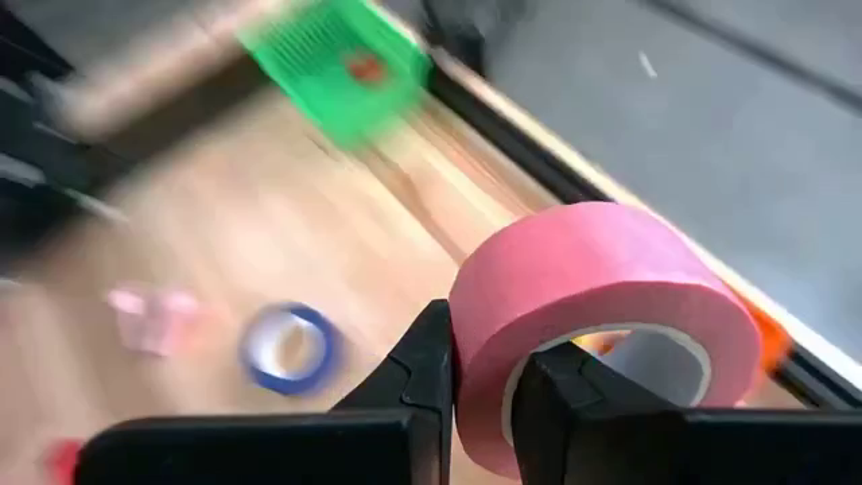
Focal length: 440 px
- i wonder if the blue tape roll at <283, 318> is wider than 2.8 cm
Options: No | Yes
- Yes
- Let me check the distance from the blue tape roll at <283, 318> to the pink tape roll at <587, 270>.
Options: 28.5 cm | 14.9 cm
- 28.5 cm
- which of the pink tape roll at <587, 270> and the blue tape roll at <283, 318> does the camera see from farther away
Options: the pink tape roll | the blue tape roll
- the blue tape roll
